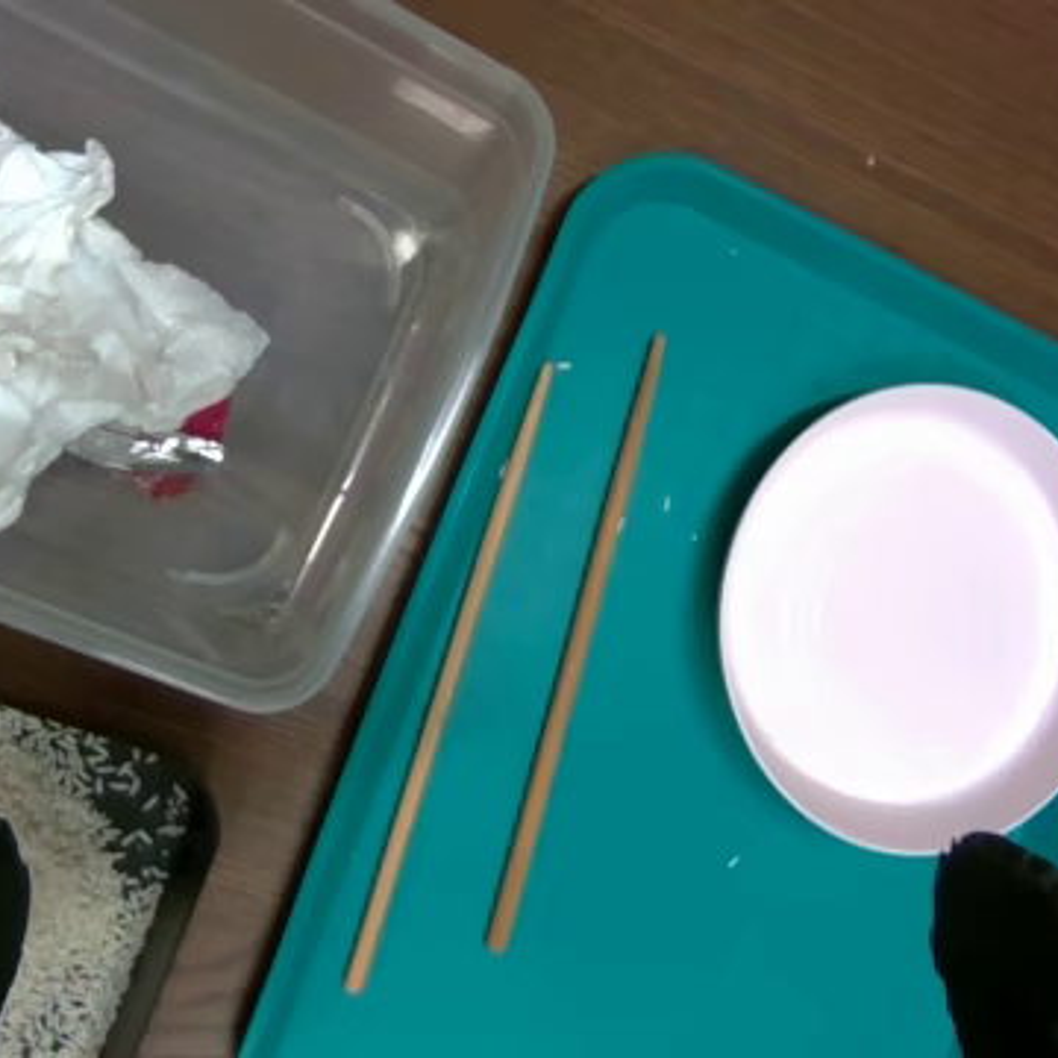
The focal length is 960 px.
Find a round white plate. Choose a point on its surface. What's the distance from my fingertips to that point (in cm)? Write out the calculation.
Where the fingertips would meet: at (476, 869), depth ≈ 9.5 cm
Round white plate: at (924, 615), depth ≈ 39.5 cm
Ahead = object depth - fingertip depth = 39.5 - 9.5 = 30.0 cm
Right of the fingertips ≈ 18.3 cm
Down from the fingertips ≈ 0.1 cm
Distance = sqrt(ahead^2 + right^2 + down^2) = sqrt(30.0^2 + 18.3^2 + 0.1^2) = 35.1 cm
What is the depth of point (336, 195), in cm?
34.4
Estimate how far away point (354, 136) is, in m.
0.341
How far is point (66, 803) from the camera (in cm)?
31.7
